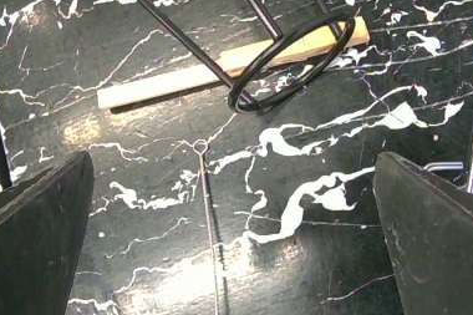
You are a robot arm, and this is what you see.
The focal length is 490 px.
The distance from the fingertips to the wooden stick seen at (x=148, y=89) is 177 millimeters.
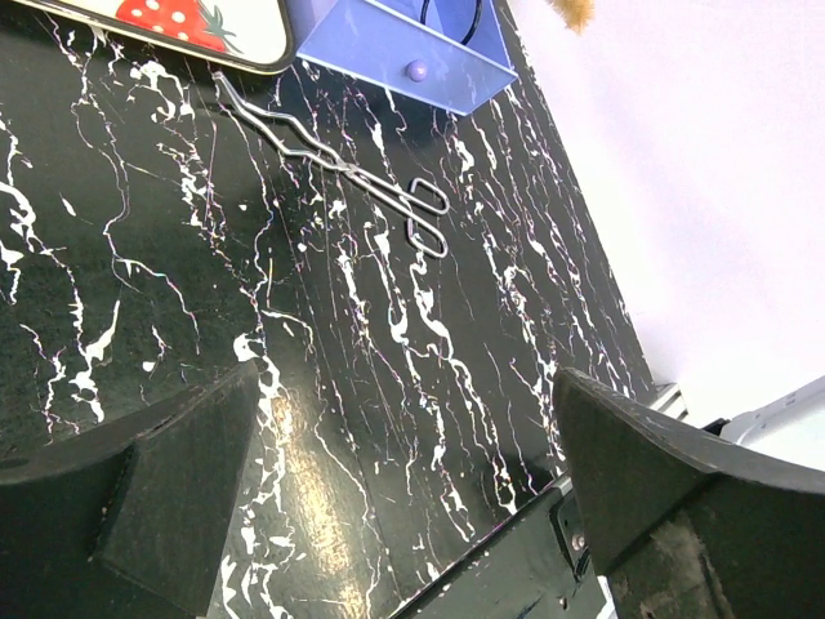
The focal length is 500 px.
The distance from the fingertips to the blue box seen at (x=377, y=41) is 374 millimeters.
